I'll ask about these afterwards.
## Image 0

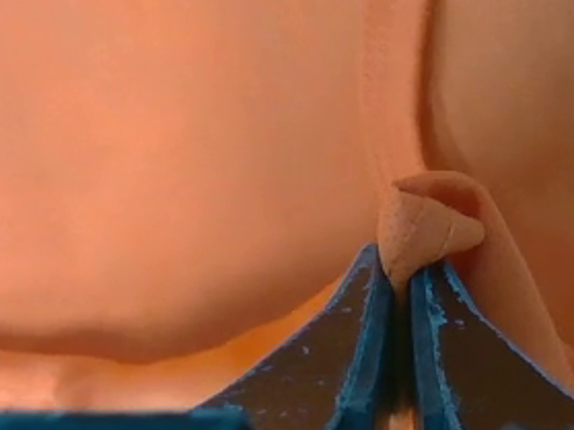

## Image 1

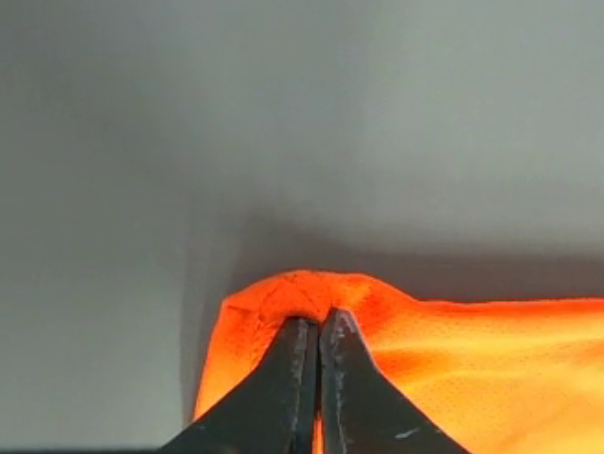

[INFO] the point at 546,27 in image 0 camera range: 0.16 m.
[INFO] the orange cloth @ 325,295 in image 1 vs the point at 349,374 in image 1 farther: The orange cloth @ 325,295 in image 1.
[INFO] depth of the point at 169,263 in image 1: 0.16 m.
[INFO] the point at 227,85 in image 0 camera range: 0.20 m.
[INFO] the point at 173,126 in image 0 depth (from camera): 0.22 m.
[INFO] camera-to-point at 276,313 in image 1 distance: 0.16 m.
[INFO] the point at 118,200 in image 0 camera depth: 0.24 m.
